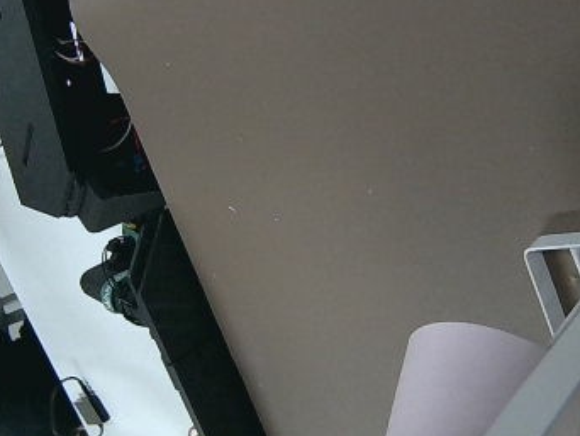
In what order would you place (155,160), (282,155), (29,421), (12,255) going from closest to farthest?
1. (282,155)
2. (155,160)
3. (12,255)
4. (29,421)

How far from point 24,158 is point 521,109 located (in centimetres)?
44.7

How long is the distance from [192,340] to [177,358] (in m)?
0.019

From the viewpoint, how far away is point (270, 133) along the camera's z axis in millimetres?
485

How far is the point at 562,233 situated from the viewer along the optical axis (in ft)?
1.226

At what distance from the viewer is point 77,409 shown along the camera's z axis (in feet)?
4.131

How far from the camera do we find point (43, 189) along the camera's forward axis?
0.658 metres

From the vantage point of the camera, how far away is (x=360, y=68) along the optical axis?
1.356ft

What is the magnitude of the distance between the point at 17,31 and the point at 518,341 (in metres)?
0.445

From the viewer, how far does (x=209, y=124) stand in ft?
1.719

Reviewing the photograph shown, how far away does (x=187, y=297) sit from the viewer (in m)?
0.625

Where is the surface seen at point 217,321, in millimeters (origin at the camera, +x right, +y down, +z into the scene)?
(-57, 82, 630)

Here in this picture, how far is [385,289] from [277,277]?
9.8cm

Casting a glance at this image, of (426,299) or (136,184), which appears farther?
(136,184)

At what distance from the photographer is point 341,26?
40.9 cm

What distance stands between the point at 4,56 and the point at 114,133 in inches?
3.96

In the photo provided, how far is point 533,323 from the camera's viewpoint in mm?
410

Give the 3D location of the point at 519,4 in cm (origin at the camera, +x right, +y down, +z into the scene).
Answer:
(9.9, -9.2, 33.6)

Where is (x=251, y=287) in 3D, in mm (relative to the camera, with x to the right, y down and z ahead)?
(-28, 51, 577)

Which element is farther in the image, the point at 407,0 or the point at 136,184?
the point at 136,184

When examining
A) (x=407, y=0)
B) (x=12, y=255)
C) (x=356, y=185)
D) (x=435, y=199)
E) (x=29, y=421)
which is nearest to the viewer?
(x=407, y=0)

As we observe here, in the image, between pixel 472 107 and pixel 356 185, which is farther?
pixel 356 185

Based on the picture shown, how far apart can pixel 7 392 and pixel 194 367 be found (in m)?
0.896
